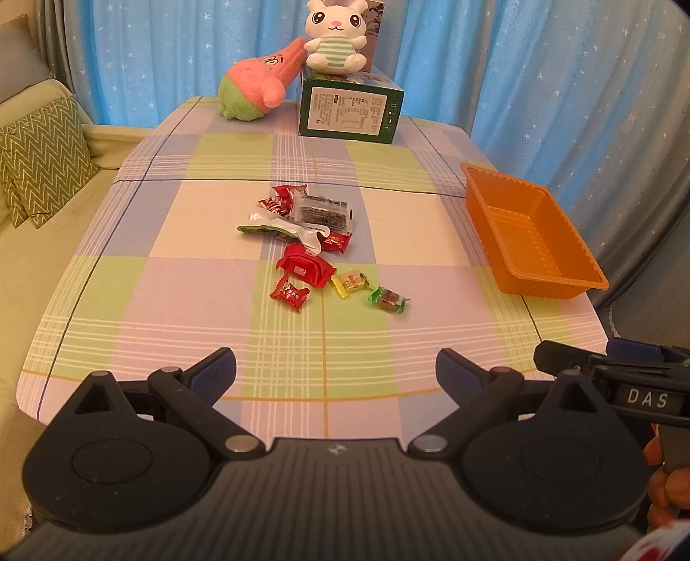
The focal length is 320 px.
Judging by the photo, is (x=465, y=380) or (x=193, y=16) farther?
(x=193, y=16)

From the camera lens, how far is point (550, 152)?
871 millimetres

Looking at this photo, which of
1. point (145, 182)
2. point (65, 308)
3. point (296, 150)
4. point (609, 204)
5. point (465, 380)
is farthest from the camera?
point (609, 204)

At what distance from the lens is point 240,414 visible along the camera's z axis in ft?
0.869

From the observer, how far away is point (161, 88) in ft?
3.157

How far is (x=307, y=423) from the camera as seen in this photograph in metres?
0.271

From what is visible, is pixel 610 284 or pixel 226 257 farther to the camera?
pixel 610 284

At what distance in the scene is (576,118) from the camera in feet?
2.476

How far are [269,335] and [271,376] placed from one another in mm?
46

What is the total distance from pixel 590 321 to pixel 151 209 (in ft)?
2.360

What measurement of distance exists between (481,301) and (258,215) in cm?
32.9

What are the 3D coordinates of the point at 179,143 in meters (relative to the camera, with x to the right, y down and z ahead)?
(-0.314, -0.258, 0.555)

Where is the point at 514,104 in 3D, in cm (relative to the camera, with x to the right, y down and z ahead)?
(57.2, -53.7, 81.3)

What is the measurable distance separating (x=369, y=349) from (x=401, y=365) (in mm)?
38

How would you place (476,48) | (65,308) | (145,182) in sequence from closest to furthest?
(65,308)
(145,182)
(476,48)

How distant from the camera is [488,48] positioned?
65.8 centimetres

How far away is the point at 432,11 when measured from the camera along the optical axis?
672 mm

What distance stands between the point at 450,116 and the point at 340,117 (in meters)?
0.471

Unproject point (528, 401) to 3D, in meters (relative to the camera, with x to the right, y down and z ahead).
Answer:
(0.061, 0.040, 0.082)

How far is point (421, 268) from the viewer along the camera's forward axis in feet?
1.401

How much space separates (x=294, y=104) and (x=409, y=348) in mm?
689

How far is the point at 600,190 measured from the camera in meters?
0.881

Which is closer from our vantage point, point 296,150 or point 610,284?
point 296,150
